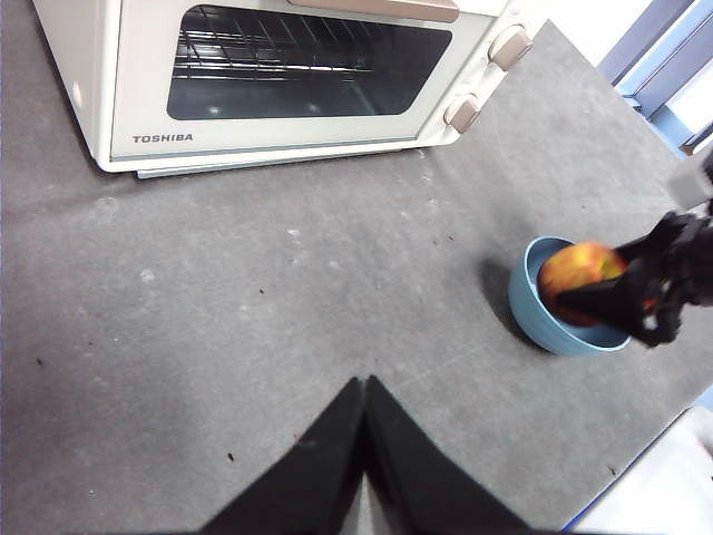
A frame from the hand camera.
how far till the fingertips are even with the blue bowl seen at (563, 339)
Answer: about 27.5 cm
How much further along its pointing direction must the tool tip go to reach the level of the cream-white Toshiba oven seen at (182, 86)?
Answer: about 24.5 cm
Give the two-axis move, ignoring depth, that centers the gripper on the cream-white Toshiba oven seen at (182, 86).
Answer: 11.9 cm to the left, 6.6 cm up
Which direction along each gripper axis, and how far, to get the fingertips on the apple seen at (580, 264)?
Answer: 18.7 cm to the right, 8.1 cm down, 31.1 cm forward
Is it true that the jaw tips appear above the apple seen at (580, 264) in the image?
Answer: no
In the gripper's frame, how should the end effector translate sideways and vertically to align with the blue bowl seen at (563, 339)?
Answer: 16.6 cm to the right, 13.5 cm down
